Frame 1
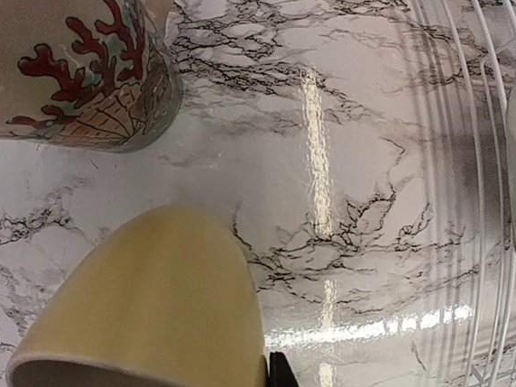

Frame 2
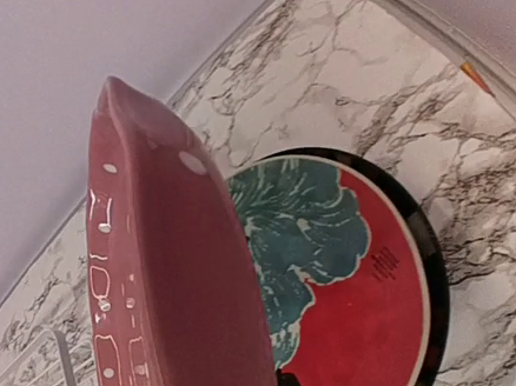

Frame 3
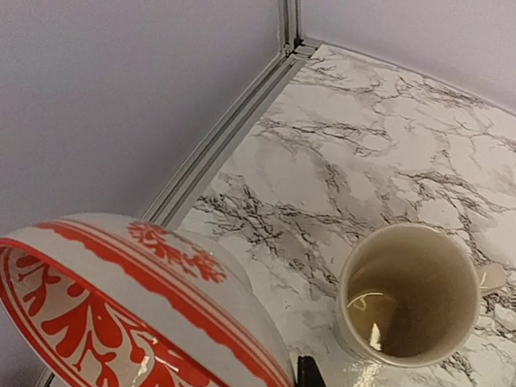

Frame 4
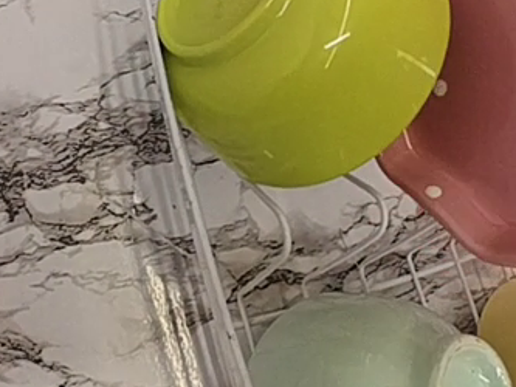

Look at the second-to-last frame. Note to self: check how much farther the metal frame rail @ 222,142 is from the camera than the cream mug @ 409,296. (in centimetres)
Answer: 18 cm.
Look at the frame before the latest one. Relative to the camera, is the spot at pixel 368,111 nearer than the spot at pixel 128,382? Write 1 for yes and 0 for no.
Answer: 0
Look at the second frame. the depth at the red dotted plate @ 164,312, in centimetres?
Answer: 7 cm.
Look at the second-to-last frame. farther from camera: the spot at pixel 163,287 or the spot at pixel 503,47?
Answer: The spot at pixel 503,47.
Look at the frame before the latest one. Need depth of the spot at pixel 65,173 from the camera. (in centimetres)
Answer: 29 cm.
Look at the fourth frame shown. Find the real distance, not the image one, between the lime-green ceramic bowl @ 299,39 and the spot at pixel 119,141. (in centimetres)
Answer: 16 cm.
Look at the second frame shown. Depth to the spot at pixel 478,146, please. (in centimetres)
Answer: 27 cm.
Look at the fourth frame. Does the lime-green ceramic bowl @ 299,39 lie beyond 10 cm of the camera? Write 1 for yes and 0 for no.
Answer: 1
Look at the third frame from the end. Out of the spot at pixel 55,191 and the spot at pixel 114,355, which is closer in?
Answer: The spot at pixel 114,355.
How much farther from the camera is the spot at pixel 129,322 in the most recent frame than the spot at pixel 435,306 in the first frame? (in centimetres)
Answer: 8 cm.
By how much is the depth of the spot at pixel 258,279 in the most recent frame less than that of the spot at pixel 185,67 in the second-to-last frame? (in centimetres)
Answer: 13 cm.
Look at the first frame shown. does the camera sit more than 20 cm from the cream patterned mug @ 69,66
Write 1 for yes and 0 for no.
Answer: 0
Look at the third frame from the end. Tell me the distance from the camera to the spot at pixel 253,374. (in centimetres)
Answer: 7 cm.
